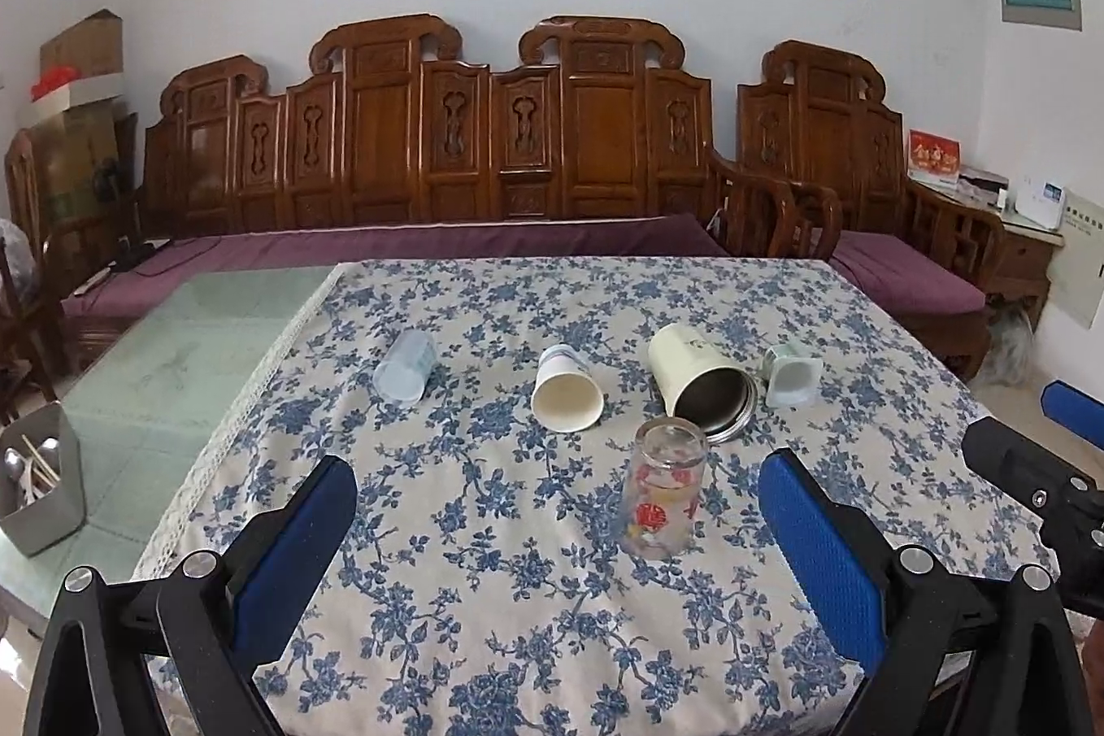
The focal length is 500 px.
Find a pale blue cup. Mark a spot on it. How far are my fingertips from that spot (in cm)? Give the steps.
Where the fingertips would meet: at (557, 446), depth: about 13.1 cm
Pale blue cup: at (405, 364), depth: about 52.0 cm
Forward = object depth - fingertip depth = 52.0 - 13.1 = 38.9 cm
Right of the fingertips: about -16.5 cm
Down from the fingertips: about 1.8 cm
Total distance = sqrt(forward^2 + right^2 + down^2) = sqrt(38.9^2 + (-16.5)^2 + 1.8^2) = 42.3 cm
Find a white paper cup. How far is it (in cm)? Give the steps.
Position in the image: (567, 389)
Opposite edges: (531, 410), (590, 374)
Apparent size = sqrt((590 - 531)^2 + (410 - 374)^2) = 69 px
Physical size: about 6.9 cm
Depth = focal length * physical size / apparent size = 500 * 6.9 / 69 = 50.0 cm
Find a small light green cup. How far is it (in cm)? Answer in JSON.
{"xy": [792, 375], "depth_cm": 52.7}
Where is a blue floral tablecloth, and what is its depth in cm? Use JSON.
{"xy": [543, 659], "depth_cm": 28.6}
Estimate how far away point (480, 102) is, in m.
1.46
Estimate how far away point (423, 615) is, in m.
0.31
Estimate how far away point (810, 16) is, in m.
1.37
